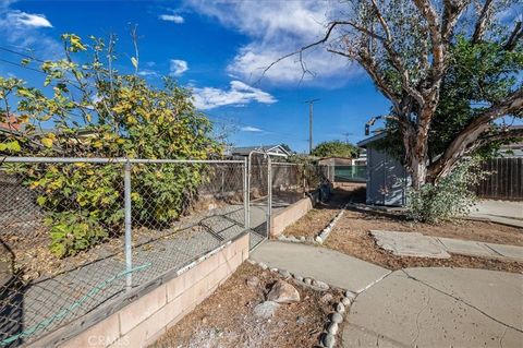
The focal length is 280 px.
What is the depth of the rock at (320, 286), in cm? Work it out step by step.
Opposite edges: (312, 282), (328, 289)
Actual size ≈ 23.3 cm
Apparent size = √((328 − 312)² + (289 − 282)²) = 17 px
Depth = focal length × actual size / apparent size = 280 × 23.3 / 17 = 383.8 cm
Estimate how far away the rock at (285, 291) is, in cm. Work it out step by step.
Opposite edges: (266, 295), (300, 295)
Actual size ≈ 40.6 cm
Apparent size = 300 − 266 = 34 px
Depth = focal length × actual size / apparent size = 280 × 40.6 / 34 = 334.4 cm
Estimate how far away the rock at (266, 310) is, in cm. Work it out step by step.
Opposite edges: (254, 315), (279, 304)
Actual size ≈ 30.8 cm
Apparent size = √((279 − 254)² + (315 − 304)²) = 27 px
Depth = focal length × actual size / apparent size = 280 × 30.8 / 27 = 319.4 cm
